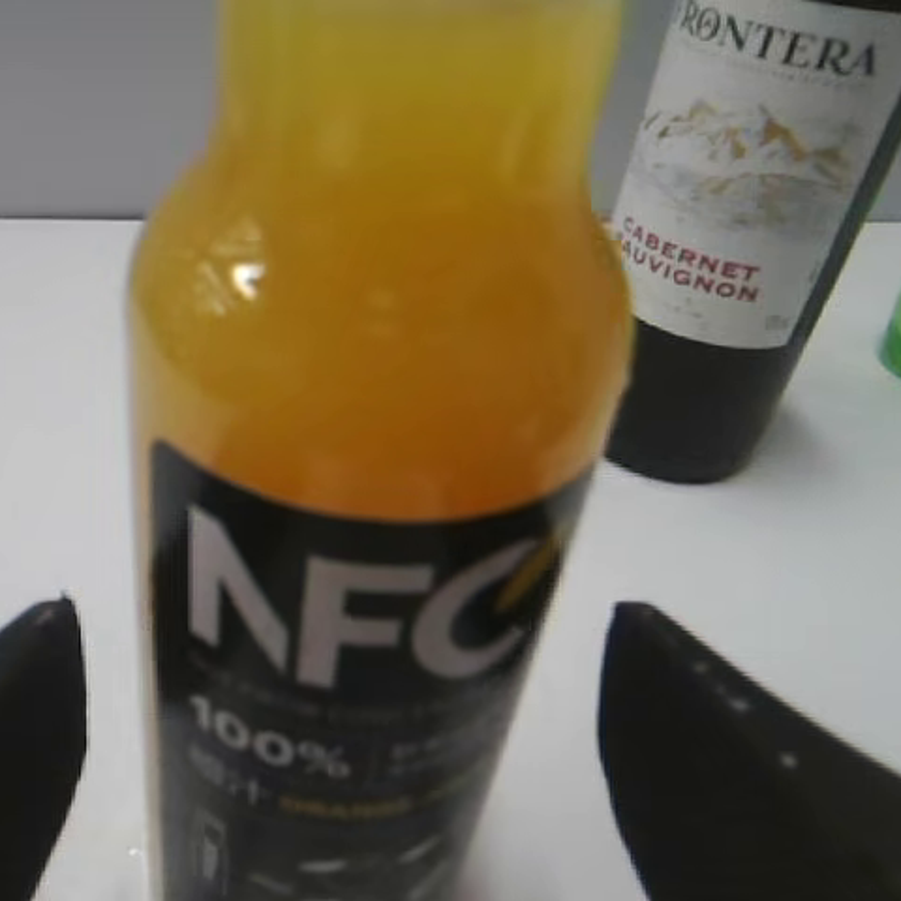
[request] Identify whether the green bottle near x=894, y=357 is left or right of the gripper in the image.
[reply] right
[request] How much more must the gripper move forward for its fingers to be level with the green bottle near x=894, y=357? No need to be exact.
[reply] 22 cm
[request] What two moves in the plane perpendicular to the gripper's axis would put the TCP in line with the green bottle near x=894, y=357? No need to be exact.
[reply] right: 20 cm, then down: 2 cm
